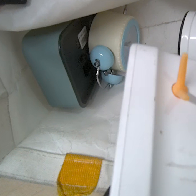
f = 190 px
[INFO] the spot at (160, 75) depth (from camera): 88 mm
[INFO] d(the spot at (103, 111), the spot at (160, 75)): 186 mm
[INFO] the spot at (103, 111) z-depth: 271 mm
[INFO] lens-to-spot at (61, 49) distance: 221 mm
